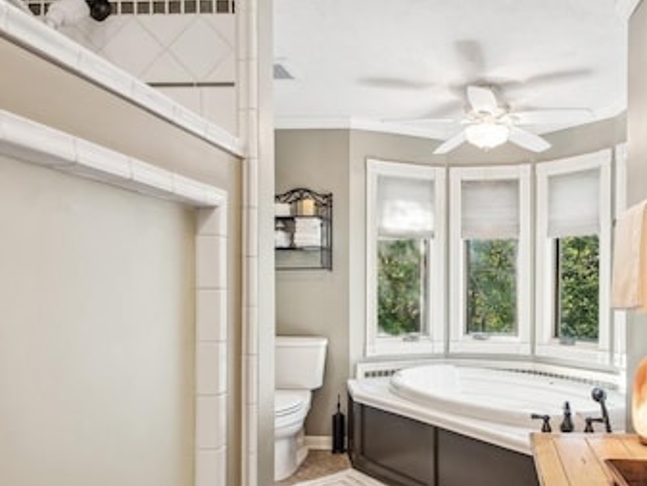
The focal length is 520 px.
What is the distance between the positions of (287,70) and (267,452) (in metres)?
2.27

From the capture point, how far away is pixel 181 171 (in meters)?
1.49

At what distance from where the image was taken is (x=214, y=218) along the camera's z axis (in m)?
1.64

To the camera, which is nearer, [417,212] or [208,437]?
[208,437]

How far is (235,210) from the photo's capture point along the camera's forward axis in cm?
181

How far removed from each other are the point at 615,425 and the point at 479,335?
5.59 feet

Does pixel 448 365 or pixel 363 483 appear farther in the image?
pixel 448 365

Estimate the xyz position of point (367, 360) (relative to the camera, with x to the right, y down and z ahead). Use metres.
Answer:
(0.38, 0.94, 4.06)

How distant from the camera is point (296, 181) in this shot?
423 cm

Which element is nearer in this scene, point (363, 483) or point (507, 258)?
point (363, 483)

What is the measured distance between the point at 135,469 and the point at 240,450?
1.60 ft

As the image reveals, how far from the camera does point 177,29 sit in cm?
202

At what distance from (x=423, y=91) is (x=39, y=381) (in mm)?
2936

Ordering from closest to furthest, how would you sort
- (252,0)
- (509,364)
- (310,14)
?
(252,0) → (310,14) → (509,364)

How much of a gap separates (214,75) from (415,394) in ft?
7.05

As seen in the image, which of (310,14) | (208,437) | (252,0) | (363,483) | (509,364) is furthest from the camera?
(509,364)

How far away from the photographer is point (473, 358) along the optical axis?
161 inches

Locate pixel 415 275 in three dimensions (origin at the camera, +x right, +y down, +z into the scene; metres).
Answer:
(0.81, 0.29, 4.35)

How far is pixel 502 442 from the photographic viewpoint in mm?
2393

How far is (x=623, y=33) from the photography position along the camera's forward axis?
2.46 meters

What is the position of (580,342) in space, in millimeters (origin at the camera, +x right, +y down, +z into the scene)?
(1994, 775, 3669)

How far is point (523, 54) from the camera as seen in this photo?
279 centimetres

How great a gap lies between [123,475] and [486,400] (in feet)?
9.49
